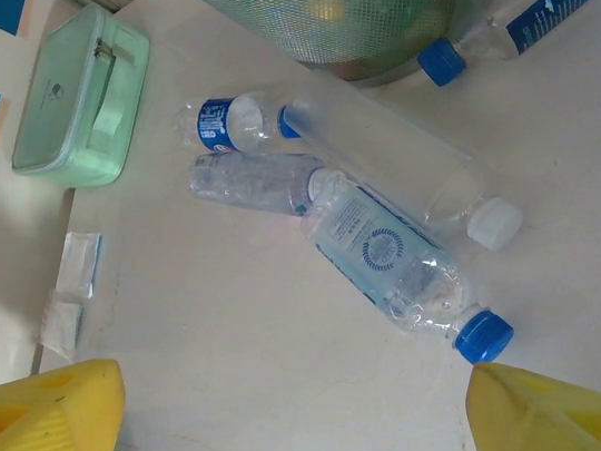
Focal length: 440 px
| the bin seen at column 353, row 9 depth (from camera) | 29.0 centimetres. |
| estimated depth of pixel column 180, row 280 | 50.9 centimetres. |
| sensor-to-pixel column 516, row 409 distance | 7.6 centimetres. |
